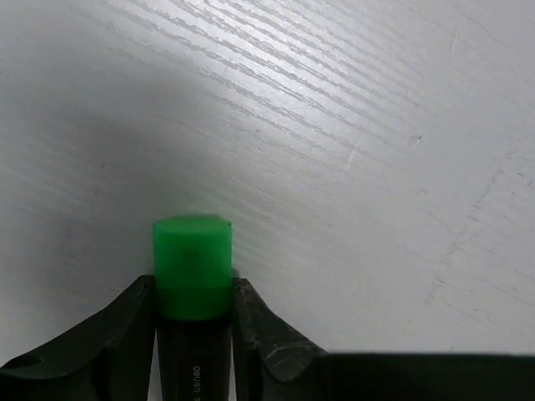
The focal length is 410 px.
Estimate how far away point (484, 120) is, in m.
0.138
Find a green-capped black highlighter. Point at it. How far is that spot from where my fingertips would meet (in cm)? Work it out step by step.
Where the fingertips would meet: pixel (194, 287), depth ≈ 14.9 cm
Green-capped black highlighter: pixel (192, 246), depth ≈ 12.7 cm
Ahead = object depth − fingertip depth = 12.7 − 14.9 = -2.2 cm
Right of the fingertips ≈ 0.0 cm
Down from the fingertips ≈ -1.5 cm
Straight-line distance = √(ahead² + right² + down²) = √((-2.2)² + 0.0² + (-1.5)²) = 2.7 cm
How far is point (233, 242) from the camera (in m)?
0.147
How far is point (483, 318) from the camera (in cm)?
16.8
